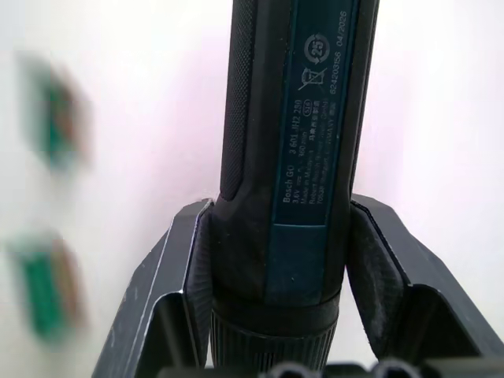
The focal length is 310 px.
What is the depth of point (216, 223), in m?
0.079
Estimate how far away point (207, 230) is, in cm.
7.9
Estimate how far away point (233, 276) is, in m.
0.078
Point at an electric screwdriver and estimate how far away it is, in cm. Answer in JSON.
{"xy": [300, 53], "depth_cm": 6.3}
